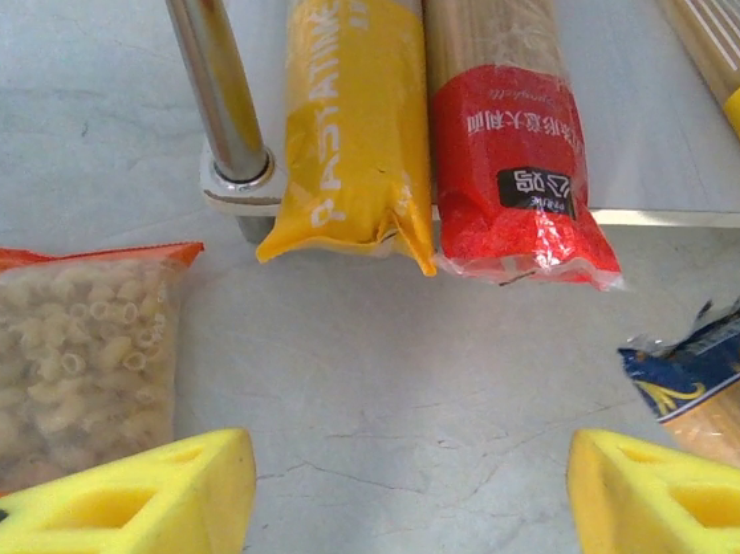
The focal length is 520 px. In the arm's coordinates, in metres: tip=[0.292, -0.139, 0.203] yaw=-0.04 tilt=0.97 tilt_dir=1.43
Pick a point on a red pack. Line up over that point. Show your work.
Red pack: pixel (508, 141)
Spot straight below the gripper: (355, 515)
Gap right in the image: about 0.056 m
Gap up in the image: about 0.146 m
Image right, in the arm's axes = (cos(yaw), sin(yaw)) = (cos(-0.04), sin(-0.04)) = (0.999, -0.040)
Image up, in the arm's axes = (-sin(yaw), cos(yaw)) = (0.040, 0.999)
Move = gap right * image right + gap up * image up = 0.056 * (0.999, -0.040) + 0.146 * (0.040, 0.999) = (0.062, 0.144) m
Goal = tip + move = (0.292, -0.139) + (0.062, 0.144) = (0.354, 0.005) m
Length of the move = sqrt(0.062^2 + 0.144^2) = 0.157 m
Already lined up (within 0.02 m)? 0.157 >= 0.02, so no
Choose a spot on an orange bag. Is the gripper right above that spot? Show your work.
Orange bag: pixel (77, 339)
Spot straight below the gripper: (355, 515)
Gap right in the image: about -0.131 m
Gap up in the image: about 0.070 m
Image right, in the arm's axes = (cos(yaw), sin(yaw)) = (cos(-0.04), sin(-0.04)) = (0.999, -0.040)
Image up, in the arm's axes = (-sin(yaw), cos(yaw)) = (0.040, 0.999)
Move = gap right * image right + gap up * image up = -0.131 * (0.999, -0.040) + 0.070 * (0.040, 0.999) = (-0.128, 0.075) m
Goal = tip + move = (0.292, -0.139) + (-0.128, 0.075) = (0.164, -0.064) m
Length of the move = sqrt((-0.128)^2 + 0.075^2) = 0.148 m
Lined up (within 0.02 m)? 0.148 >= 0.02, so no
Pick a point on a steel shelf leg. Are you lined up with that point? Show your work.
Steel shelf leg: pixel (210, 74)
Spot straight below the gripper: (355, 515)
Gap right in the image: about -0.067 m
Gap up in the image: about 0.139 m
Image right, in the arm's axes = (cos(yaw), sin(yaw)) = (cos(-0.04), sin(-0.04)) = (0.999, -0.040)
Image up, in the arm's axes = (-sin(yaw), cos(yaw)) = (0.040, 0.999)
Move = gap right * image right + gap up * image up = -0.067 * (0.999, -0.040) + 0.139 * (0.040, 0.999) = (-0.061, 0.142) m
Goal = tip + move = (0.292, -0.139) + (-0.061, 0.142) = (0.231, 0.003) m
Length of the move = sqrt((-0.061)^2 + 0.142^2) = 0.155 m
Lined up (within 0.02 m)? 0.155 >= 0.02, so no
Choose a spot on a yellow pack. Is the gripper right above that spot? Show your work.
Yellow pack: pixel (349, 141)
Spot straight below the gripper: (355, 515)
Gap right in the image: about -0.014 m
Gap up in the image: about 0.132 m
Image right, in the arm's axes = (cos(yaw), sin(yaw)) = (cos(-0.04), sin(-0.04)) = (0.999, -0.040)
Image up, in the arm's axes = (-sin(yaw), cos(yaw)) = (0.040, 0.999)
Move = gap right * image right + gap up * image up = -0.014 * (0.999, -0.040) + 0.132 * (0.040, 0.999) = (-0.009, 0.132) m
Goal = tip + move = (0.292, -0.139) + (-0.009, 0.132) = (0.283, -0.007) m
Length of the move = sqrt((-0.009)^2 + 0.132^2) = 0.132 m
Lined up (within 0.02 m)? 0.132 >= 0.02, so no
